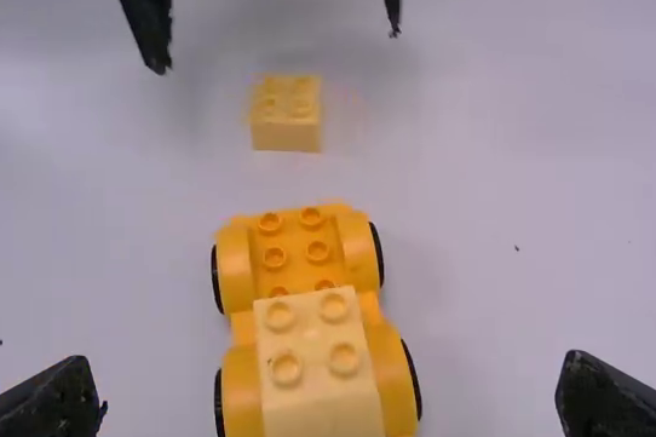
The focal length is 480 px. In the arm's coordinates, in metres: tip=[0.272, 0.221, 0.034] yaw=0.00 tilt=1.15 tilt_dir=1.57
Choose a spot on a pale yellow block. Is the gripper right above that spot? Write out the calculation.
Pale yellow block: pixel (321, 409)
Where the gripper would land: (329, 434)
Gap right in the image: about -0.002 m
Gap up in the image: about 0.005 m
Image right, in the arm's axes = (cos(yaw), sin(yaw)) = (cos(0.00), sin(0.00)) = (1.000, 0.000)
Image up, in the arm's axes = (-sin(yaw), cos(yaw)) = (0.000, 1.000)
Move = gap right * image right + gap up * image up = -0.002 * (1.000, 0.000) + 0.005 * (0.000, 1.000) = (-0.002, 0.005) m
Goal = tip + move = (0.272, 0.221) + (-0.002, 0.005) = (0.270, 0.226) m
Length of the move = sqrt((-0.002)^2 + 0.005^2) = 0.005 m
Lined up (within 0.02 m)? 0.005 < 0.02, so yes
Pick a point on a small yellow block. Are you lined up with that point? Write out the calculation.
Small yellow block: pixel (287, 101)
Where the gripper would land: (329, 434)
Gap right in the image: about -0.018 m
Gap up in the image: about 0.153 m
Image right, in the arm's axes = (cos(yaw), sin(yaw)) = (cos(0.00), sin(0.00)) = (1.000, 0.000)
Image up, in the arm's axes = (-sin(yaw), cos(yaw)) = (0.000, 1.000)
Move = gap right * image right + gap up * image up = -0.018 * (1.000, 0.000) + 0.153 * (0.000, 1.000) = (-0.018, 0.153) m
Goal = tip + move = (0.272, 0.221) + (-0.018, 0.153) = (0.254, 0.374) m
Length of the move = sqrt((-0.018)^2 + 0.153^2) = 0.154 m
Lined up (within 0.02 m)? 0.154 >= 0.02, so no
